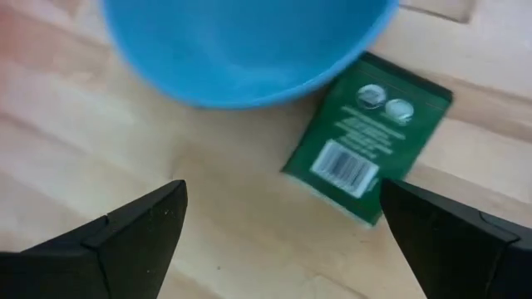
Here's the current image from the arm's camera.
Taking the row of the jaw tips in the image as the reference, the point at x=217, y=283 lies below it.
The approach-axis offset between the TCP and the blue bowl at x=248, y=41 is 0.103m.
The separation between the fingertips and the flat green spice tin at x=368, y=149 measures 0.056m.
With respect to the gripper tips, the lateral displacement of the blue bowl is 0.022m to the left.
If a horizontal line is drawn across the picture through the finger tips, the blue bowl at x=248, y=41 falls above it.
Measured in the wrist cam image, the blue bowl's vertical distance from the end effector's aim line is 0.058m up.
